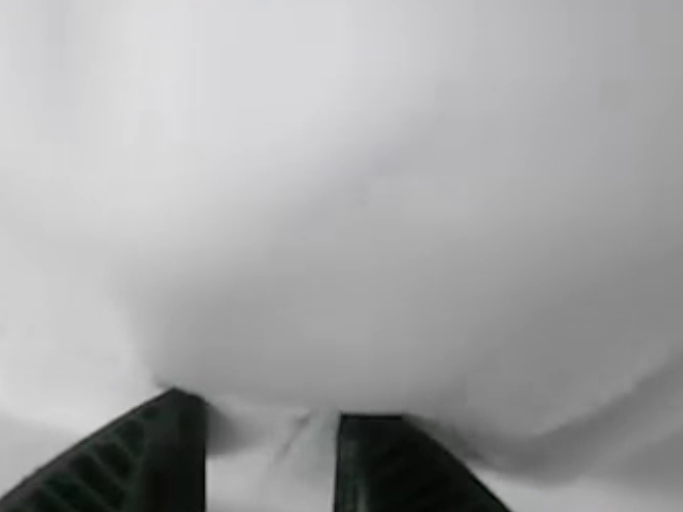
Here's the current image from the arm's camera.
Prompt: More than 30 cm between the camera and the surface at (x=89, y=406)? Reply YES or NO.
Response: NO

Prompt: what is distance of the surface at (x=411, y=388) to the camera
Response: approximately 13.3 cm

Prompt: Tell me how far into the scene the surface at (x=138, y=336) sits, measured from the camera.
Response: approximately 13.3 cm

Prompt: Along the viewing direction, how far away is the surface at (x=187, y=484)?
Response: approximately 12.1 cm

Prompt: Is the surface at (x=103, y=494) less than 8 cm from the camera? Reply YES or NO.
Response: NO

